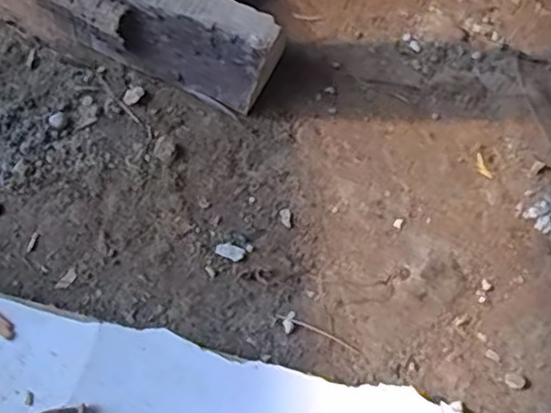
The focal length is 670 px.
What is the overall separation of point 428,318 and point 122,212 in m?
0.170

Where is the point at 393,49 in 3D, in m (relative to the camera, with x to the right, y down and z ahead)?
(0.072, -0.099, 0.437)

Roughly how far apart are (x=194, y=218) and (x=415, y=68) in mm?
170

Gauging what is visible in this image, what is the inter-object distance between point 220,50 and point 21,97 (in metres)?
0.122

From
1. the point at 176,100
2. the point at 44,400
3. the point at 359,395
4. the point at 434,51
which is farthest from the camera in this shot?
the point at 434,51

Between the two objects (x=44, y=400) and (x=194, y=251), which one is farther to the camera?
(x=194, y=251)

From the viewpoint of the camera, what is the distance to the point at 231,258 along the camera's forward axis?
357mm

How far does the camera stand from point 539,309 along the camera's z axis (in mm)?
365

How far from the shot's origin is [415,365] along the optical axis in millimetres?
342

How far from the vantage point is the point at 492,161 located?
407 mm

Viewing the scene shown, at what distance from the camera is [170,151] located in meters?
0.380

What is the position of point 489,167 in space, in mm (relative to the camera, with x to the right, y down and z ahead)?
(120, -22, 405)

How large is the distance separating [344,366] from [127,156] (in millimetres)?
165

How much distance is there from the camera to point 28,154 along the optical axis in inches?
14.42

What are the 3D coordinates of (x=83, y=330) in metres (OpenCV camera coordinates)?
(-0.090, 0.058, 0.302)

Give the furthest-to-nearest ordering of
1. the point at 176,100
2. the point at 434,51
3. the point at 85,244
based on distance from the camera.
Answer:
the point at 434,51, the point at 176,100, the point at 85,244

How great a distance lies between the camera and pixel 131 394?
296 mm

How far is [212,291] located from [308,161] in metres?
0.097

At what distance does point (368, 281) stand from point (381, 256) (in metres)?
0.017

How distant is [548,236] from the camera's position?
15.28 inches

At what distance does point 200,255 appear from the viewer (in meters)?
0.356

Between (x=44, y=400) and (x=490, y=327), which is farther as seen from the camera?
(x=490, y=327)

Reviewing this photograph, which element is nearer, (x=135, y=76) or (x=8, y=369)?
(x=8, y=369)
